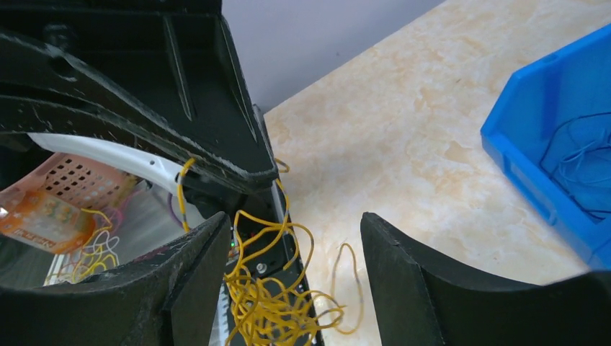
Only counting the approach direction, the blue bin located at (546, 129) is forward of the fingertip plane by 17.3 cm.
